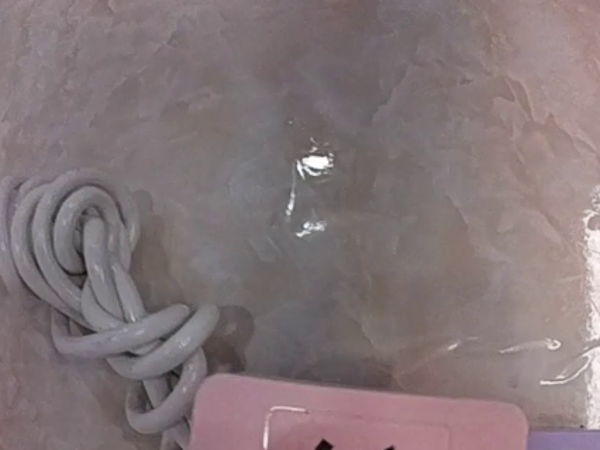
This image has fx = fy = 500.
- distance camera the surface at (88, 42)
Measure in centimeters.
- 24.8 cm
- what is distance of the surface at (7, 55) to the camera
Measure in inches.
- 10.1 in
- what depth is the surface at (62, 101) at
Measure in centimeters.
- 23.4 cm
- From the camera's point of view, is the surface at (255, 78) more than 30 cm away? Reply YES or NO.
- NO
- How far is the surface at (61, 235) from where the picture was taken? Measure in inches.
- 6.5 in
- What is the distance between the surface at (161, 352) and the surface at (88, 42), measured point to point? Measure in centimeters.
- 18.6 cm
